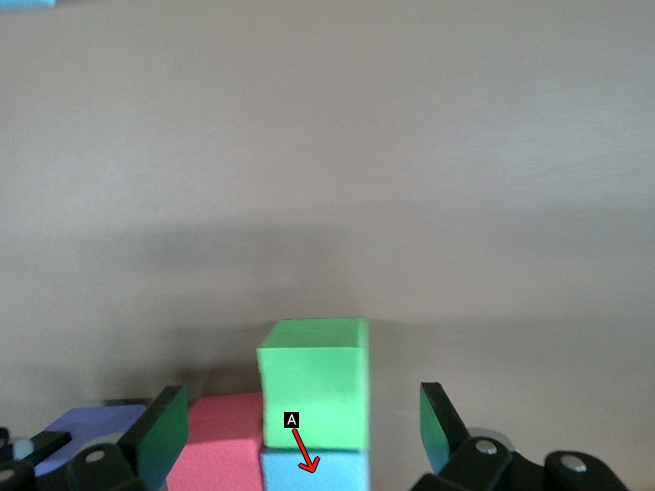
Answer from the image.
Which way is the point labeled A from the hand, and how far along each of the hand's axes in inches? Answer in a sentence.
The TCP reaches the point labeled A after a tool-frame translation of 0.1 in to the right, 3.0 in down and 2.1 in forward.
